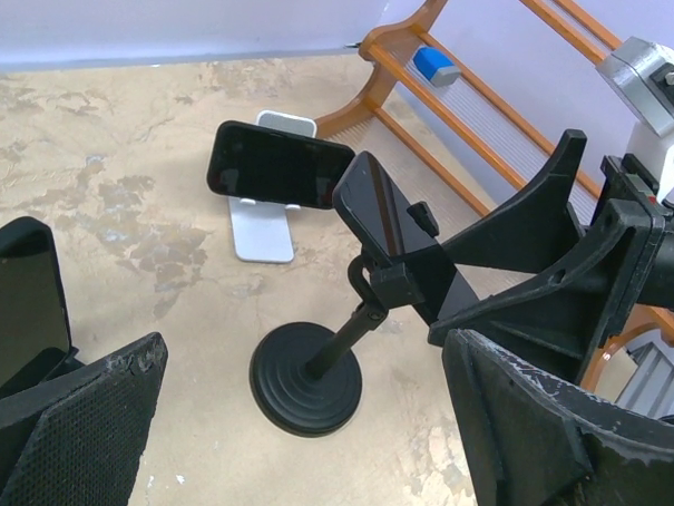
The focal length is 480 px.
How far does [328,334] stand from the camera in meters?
0.488

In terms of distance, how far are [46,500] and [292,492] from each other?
348 millimetres

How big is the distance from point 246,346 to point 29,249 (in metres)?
0.238

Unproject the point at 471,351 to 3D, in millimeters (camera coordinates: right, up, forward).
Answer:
(39, -28, 137)

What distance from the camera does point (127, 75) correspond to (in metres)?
0.601

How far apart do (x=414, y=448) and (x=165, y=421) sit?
9.45 inches

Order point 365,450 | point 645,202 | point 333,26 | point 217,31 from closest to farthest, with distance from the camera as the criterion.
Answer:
point 645,202 < point 365,450 < point 217,31 < point 333,26

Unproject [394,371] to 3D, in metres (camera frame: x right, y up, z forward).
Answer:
(0.062, -0.128, 0.514)

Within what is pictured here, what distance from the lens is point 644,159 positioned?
23.7cm

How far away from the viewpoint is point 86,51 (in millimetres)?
593

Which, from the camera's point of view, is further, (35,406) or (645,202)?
(645,202)

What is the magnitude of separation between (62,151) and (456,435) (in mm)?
507

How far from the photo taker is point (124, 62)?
0.620m

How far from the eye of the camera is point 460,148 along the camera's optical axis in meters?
0.816

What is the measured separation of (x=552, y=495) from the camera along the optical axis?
88mm

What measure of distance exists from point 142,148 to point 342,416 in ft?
1.199

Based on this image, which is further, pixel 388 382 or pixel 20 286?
pixel 388 382

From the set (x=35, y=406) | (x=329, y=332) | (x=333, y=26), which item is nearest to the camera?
(x=35, y=406)

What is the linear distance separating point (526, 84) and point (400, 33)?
0.900ft

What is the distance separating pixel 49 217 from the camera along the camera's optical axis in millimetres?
448

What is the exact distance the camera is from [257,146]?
18.54 inches

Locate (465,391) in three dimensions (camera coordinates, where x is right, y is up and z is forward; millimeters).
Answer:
(36, -39, 135)

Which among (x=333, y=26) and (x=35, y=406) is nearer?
(x=35, y=406)
